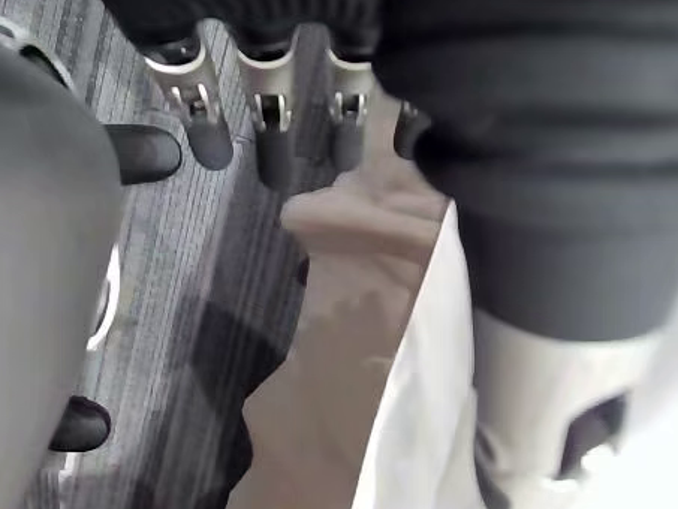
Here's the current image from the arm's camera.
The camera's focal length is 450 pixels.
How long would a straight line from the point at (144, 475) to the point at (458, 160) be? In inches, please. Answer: 29.7
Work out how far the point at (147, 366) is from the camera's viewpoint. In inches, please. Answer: 25.2
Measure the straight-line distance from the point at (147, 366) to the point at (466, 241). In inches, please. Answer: 26.2
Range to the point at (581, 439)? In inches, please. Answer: 2.7
